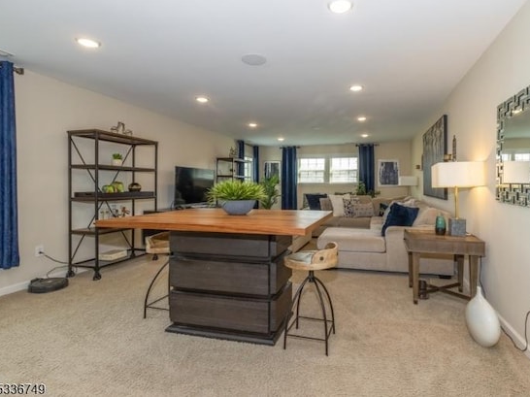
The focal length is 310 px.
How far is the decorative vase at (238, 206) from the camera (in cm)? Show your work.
Endpoints: (220, 205), (255, 204)
True span ≈ 28.3 cm
Span in the image = √((255 - 220)² + (205 - 204)²) = 35 px
Distance = focal length · true span / span in the image = 310 · 28.3 / 35 = 250.7 cm
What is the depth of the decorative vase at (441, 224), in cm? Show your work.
Endpoints: (441, 214), (440, 235)
True span ≈ 20.0 cm
Span in the image = √((441 - 440)² + (235 - 214)²) = 21 px
Distance = focal length · true span / span in the image = 310 · 20.0 / 21 = 295.2 cm
